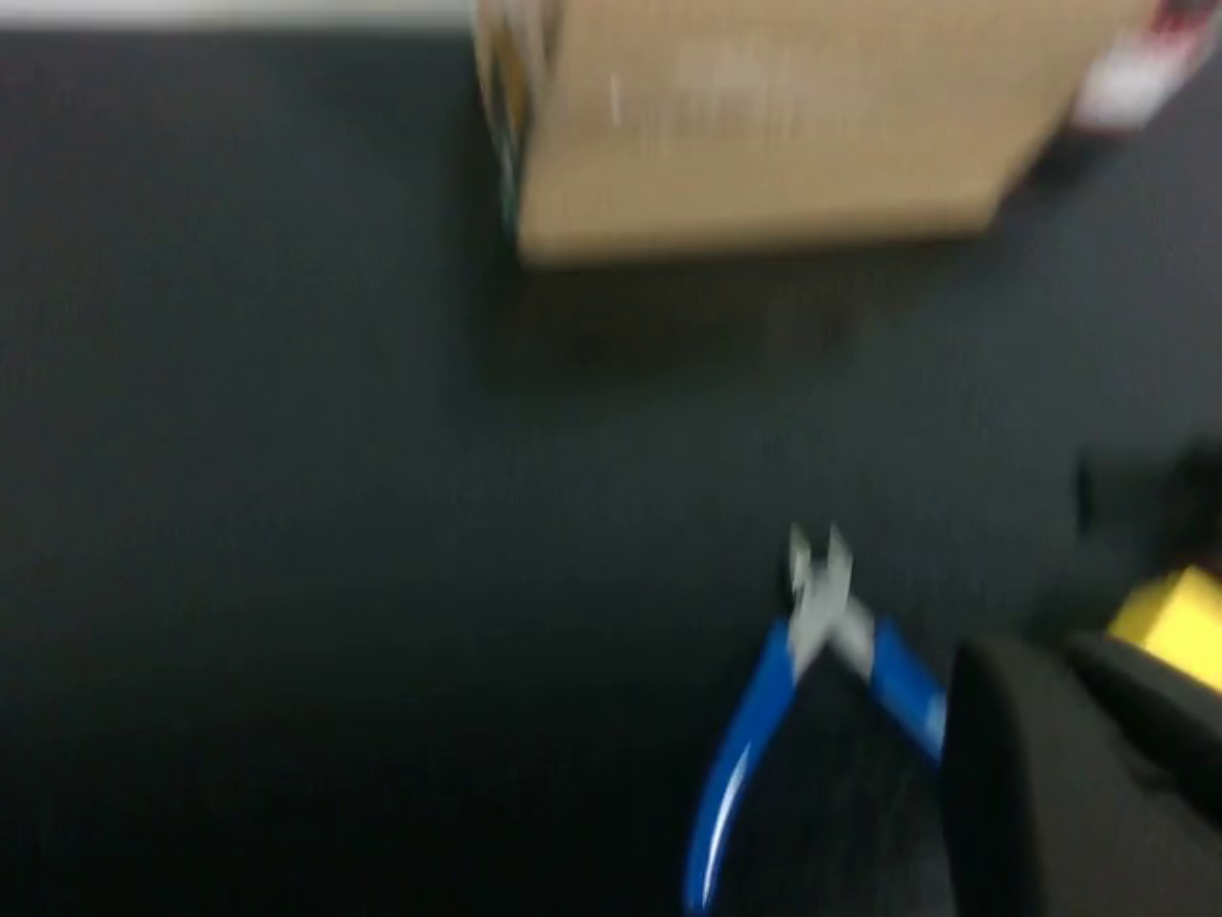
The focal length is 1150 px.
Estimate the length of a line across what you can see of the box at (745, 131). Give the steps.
Real size ≈ 20.3 cm
Endpoints: (493, 131), (1054, 131)
Apparent size = 1054 − 493 = 561 px
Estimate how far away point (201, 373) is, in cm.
40.3
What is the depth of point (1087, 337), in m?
0.45
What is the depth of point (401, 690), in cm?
36.1
